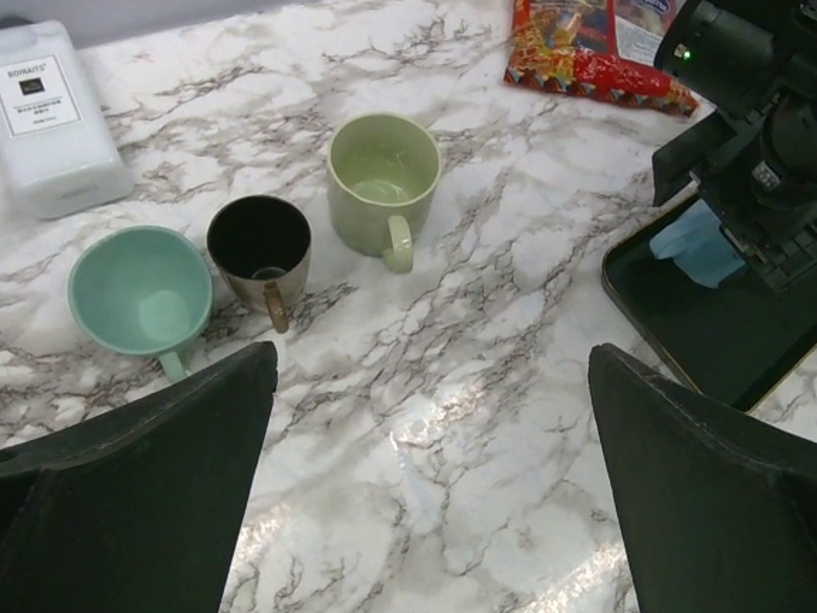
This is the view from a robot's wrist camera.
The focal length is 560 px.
Prompt: To slide the dark tray near [729, 339] to the horizontal centre of the photo, which way should it move, left or right?
Response: left

Prompt: If a hand at the photo's centre reaches for the mint cup near [141, 285], does it go right or left?
Response: left

